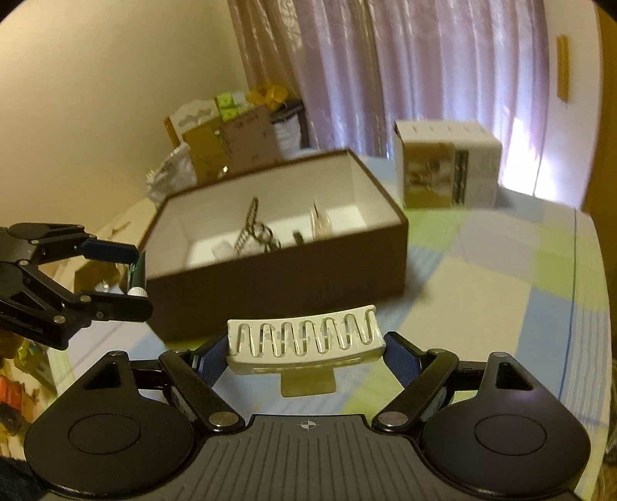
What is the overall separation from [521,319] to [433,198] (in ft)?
0.896

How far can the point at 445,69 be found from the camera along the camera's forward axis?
3.402ft

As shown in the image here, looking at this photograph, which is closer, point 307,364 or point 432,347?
point 307,364

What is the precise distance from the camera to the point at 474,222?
449 mm

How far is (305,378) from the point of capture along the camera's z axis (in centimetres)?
12.2

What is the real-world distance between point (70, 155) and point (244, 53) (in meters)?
1.351

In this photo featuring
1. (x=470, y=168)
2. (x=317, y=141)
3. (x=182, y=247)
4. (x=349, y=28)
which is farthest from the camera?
(x=317, y=141)

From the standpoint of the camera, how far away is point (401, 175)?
1.587 ft

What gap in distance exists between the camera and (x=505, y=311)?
1.008 feet

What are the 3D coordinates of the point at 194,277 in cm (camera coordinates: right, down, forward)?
(-12.1, 1.4, 29.7)

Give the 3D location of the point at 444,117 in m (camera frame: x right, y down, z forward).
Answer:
(0.702, -0.745, 1.214)

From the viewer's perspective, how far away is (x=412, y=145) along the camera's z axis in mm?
424

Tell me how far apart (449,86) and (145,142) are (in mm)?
1746

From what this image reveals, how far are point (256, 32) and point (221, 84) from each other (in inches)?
17.91

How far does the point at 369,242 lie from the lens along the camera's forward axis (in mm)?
296

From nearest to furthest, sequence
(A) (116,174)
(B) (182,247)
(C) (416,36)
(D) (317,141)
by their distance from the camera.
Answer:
(B) (182,247)
(C) (416,36)
(A) (116,174)
(D) (317,141)

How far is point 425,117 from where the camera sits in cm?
127.8

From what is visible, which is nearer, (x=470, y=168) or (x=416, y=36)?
(x=470, y=168)

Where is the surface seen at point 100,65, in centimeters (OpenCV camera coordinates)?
(-117.4, -113.4, 103.1)

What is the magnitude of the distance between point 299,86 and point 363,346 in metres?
1.855

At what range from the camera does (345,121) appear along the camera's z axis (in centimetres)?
155.5

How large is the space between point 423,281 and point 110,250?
371 millimetres
